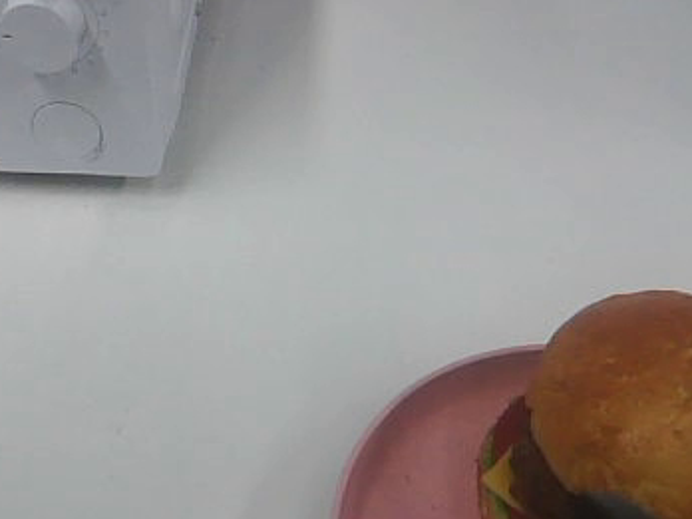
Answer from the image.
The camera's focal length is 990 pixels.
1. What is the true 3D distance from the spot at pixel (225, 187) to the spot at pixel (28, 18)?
About 5.5 in apart.
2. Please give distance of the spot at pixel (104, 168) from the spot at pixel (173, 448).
Around 6.8 in, point to point.
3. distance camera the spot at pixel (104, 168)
It's 20.1 in away.
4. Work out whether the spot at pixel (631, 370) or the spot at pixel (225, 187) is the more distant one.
Probably the spot at pixel (225, 187).
